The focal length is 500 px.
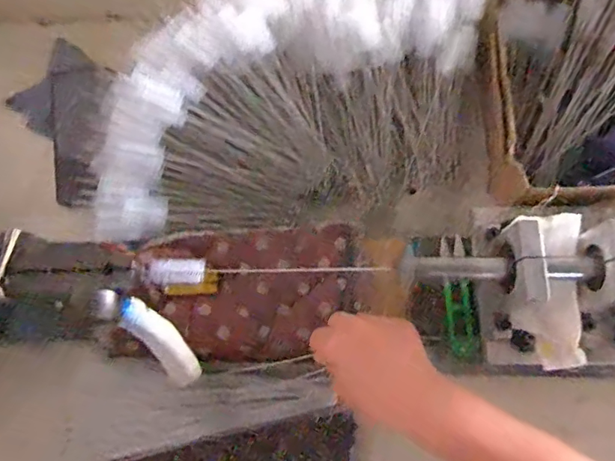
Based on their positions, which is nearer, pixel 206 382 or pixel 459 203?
pixel 206 382

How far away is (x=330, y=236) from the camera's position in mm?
492

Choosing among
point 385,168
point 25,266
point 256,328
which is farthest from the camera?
point 385,168

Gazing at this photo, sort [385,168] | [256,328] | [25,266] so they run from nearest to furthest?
[25,266], [256,328], [385,168]

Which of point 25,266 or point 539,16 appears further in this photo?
point 539,16

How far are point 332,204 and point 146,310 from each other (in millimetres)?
231

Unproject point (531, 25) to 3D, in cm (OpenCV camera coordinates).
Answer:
(25.4, -23.4, 56.4)

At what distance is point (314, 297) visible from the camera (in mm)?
481

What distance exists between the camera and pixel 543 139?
1.766 feet

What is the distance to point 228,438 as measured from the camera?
489 millimetres

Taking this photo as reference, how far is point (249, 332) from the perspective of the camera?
1.604 ft

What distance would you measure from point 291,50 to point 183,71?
4.23 inches

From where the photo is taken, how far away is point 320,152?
533mm

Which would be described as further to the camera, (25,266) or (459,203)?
(459,203)

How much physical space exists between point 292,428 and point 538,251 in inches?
11.13

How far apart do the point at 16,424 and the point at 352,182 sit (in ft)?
1.40

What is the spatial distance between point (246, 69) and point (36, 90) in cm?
30.5

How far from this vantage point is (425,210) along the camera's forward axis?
22.45 inches

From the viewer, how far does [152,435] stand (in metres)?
0.49

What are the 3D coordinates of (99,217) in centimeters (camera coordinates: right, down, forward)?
(-20.4, -1.3, 48.7)

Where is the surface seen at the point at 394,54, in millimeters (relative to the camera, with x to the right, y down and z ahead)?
(87, -178, 499)

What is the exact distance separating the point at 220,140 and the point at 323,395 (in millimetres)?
273

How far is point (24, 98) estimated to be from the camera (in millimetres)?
608
